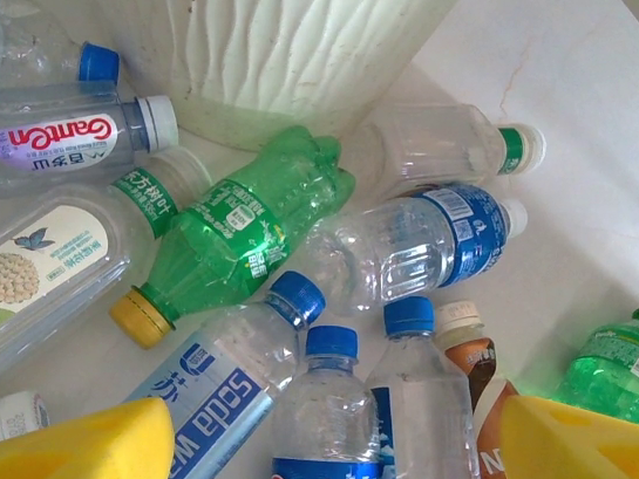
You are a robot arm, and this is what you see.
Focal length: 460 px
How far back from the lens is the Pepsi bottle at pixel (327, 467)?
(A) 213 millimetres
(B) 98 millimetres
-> A
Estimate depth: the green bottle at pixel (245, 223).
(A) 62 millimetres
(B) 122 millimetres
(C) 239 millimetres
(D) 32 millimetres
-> C
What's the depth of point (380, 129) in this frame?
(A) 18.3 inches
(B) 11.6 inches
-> B
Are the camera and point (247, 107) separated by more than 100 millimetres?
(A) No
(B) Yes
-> B
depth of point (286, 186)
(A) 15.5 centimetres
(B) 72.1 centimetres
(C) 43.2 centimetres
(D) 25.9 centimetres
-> D
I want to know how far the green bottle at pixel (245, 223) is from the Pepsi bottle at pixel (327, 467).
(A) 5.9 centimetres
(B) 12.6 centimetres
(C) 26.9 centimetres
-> B
